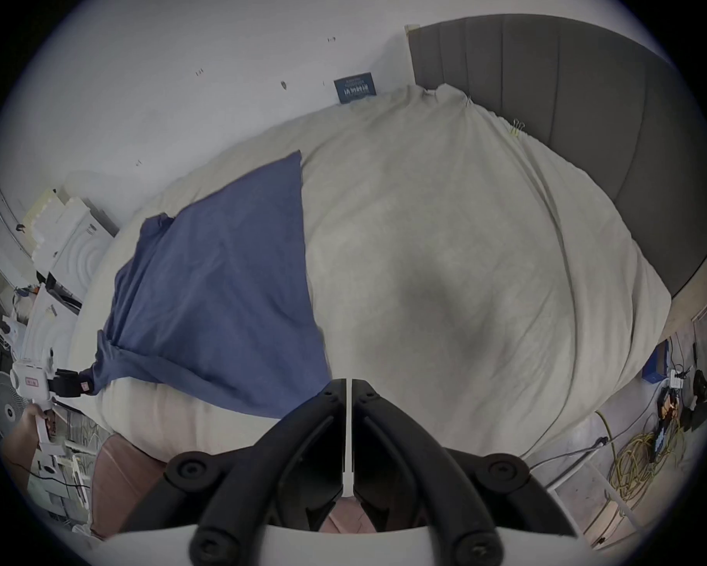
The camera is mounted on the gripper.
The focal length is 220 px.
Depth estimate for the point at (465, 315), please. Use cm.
17.8
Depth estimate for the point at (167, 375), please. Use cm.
21.5
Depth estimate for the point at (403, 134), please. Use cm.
36.4
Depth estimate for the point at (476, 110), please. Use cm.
34.3
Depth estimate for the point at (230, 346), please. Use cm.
22.0
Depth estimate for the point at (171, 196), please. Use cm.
67.4
